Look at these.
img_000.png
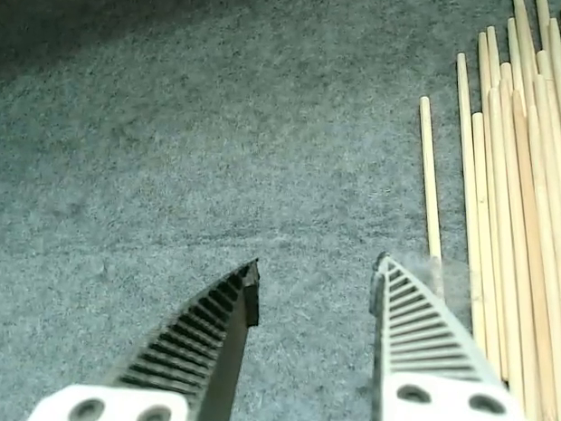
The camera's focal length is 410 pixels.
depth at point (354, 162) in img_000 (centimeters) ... 24.8
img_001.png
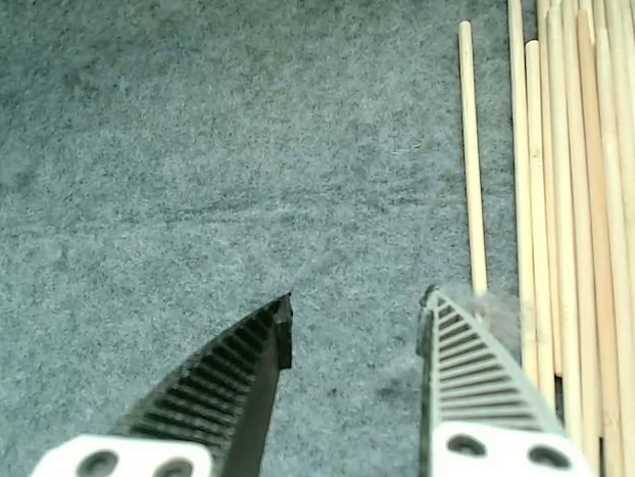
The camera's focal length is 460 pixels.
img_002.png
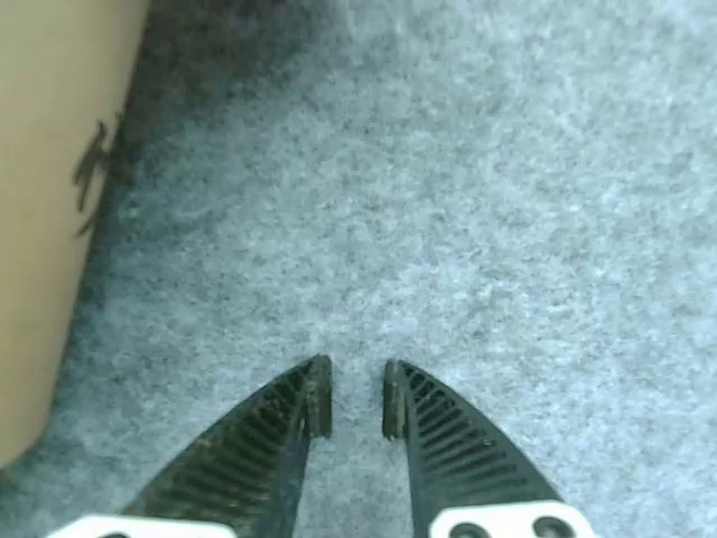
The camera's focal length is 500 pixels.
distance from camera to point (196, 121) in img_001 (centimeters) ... 24.2
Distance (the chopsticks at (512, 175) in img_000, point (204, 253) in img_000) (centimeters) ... 18.0
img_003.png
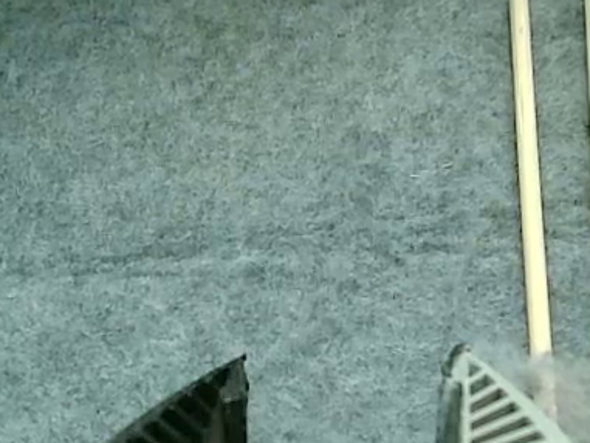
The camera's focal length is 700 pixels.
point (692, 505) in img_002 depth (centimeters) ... 13.7
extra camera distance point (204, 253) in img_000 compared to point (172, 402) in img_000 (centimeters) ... 18.4
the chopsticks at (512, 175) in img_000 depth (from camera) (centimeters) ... 21.1
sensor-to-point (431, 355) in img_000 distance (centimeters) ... 8.7
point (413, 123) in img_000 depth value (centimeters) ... 24.4
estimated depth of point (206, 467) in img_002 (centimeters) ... 8.7
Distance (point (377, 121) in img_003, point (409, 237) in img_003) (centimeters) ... 4.0
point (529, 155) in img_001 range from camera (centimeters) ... 19.3
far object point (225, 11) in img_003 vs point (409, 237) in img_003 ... point (225, 11) in img_003
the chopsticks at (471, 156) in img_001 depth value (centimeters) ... 19.8
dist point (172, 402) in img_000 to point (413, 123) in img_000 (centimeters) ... 21.5
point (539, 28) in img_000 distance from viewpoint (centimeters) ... 24.0
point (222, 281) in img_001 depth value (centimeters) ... 22.1
